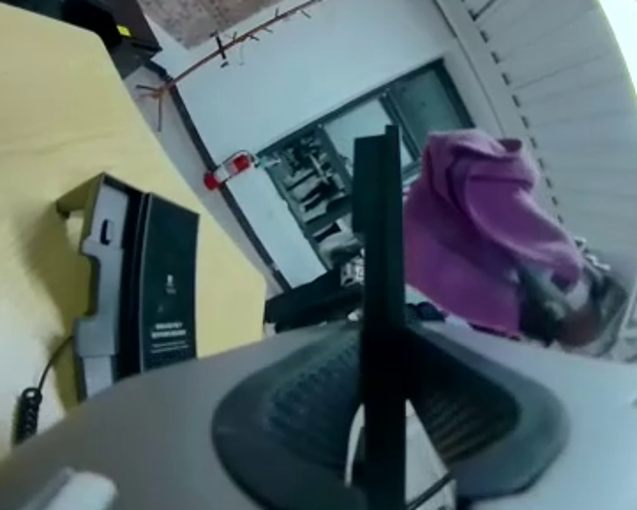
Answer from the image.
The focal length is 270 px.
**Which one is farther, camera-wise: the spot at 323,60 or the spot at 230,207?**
the spot at 230,207

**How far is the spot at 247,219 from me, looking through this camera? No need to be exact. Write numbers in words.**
two hundred fifty-six centimetres

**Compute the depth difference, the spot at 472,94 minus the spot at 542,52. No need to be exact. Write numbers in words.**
eighty-one centimetres

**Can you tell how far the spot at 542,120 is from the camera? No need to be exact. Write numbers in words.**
one hundred fifty-seven centimetres

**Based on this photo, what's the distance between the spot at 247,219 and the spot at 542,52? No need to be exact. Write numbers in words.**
two hundred ninety-two centimetres

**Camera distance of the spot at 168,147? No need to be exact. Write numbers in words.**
one hundred eighty-two centimetres

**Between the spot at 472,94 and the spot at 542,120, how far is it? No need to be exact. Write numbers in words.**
seventy-three centimetres

